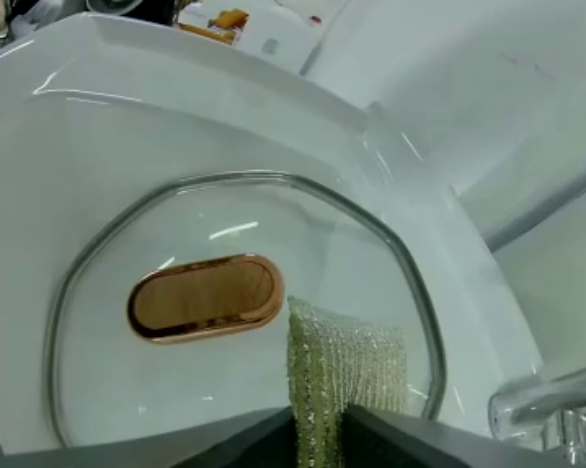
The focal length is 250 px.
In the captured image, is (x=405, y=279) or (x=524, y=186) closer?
(x=405, y=279)

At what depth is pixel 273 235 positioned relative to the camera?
26.6 centimetres

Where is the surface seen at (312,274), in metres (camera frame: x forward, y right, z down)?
(0.269, 0.021, 0.045)

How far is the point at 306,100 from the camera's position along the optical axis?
15.12 inches

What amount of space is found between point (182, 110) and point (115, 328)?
0.196 metres

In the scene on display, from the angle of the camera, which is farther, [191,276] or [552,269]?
[552,269]

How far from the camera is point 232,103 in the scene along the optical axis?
0.269 metres

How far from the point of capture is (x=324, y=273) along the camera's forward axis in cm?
26.4

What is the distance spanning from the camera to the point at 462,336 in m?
0.181

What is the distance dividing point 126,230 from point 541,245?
527 mm

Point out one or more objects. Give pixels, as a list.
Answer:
- greenish mesh scrub cloth (330, 411)

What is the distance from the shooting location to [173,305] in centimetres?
10.4

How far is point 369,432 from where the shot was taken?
7.2 cm

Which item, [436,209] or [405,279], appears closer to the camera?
[405,279]

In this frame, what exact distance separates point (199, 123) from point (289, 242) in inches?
5.82

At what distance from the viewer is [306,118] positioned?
34.5 centimetres

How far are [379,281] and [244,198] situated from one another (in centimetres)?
15.6

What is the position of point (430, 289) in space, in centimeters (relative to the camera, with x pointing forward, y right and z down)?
(21.1, 13.2, 5.0)
